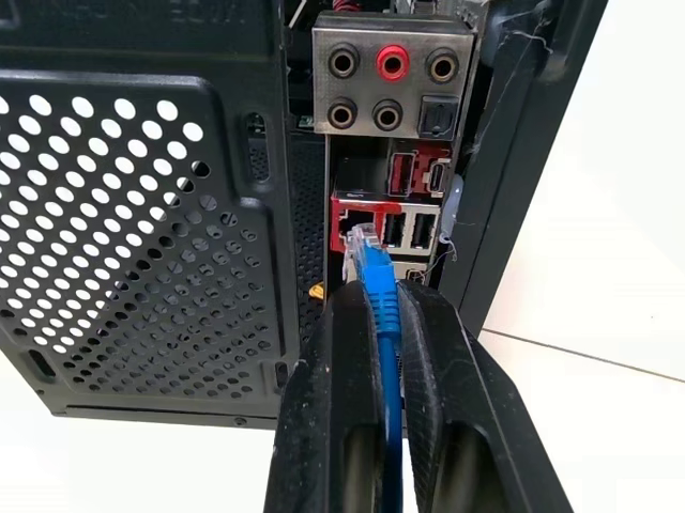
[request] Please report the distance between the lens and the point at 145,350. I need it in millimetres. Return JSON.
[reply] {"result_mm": 168}
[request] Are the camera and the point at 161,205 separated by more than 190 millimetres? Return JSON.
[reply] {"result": false}
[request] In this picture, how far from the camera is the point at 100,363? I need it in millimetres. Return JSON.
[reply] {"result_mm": 174}
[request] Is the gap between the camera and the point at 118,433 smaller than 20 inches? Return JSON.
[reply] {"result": true}
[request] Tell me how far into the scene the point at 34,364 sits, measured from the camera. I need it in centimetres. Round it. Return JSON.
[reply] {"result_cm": 18}
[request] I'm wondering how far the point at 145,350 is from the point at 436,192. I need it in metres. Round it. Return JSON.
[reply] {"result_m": 0.13}
